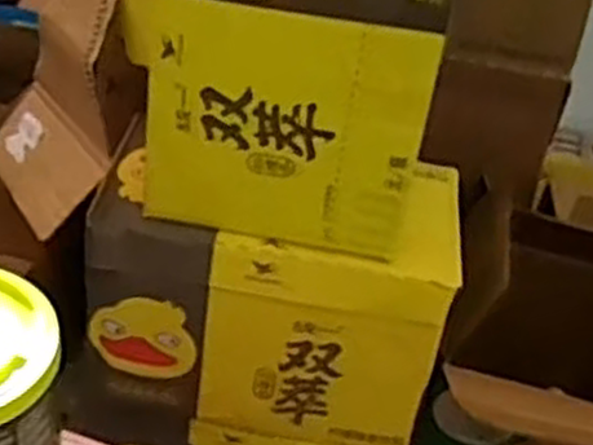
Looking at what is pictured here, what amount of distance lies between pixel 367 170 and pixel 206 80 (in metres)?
0.144

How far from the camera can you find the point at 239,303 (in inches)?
32.94

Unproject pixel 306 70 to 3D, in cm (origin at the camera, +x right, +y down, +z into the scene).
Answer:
(0.7, -11.2, 72.4)

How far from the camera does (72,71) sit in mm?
797

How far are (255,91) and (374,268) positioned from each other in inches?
6.91

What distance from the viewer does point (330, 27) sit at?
2.311 ft

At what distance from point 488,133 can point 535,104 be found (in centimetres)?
7.4

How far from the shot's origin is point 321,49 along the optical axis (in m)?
0.714

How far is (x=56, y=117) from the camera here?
84.0 centimetres

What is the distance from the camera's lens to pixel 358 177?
77.4 centimetres

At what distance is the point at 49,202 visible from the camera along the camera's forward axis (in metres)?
0.792

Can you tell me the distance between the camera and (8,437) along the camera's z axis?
1.728ft

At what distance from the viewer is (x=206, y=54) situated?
72.5 centimetres

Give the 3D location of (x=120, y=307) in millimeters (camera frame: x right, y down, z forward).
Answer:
(-157, 75, 862)

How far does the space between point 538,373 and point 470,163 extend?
0.289 meters

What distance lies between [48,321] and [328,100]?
0.938 ft

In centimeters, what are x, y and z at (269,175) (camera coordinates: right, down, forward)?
(-2.2, -3.8, 78.2)
